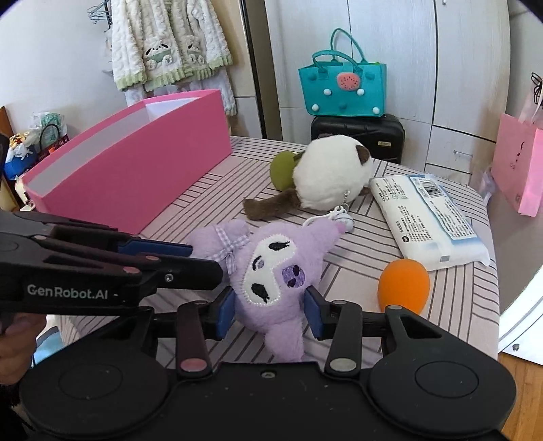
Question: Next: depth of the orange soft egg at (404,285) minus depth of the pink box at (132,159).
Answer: -86 mm

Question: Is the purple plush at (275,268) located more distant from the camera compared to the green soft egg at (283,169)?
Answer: No

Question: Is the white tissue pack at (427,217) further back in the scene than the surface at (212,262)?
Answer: Yes

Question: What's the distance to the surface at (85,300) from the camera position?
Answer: 74 mm

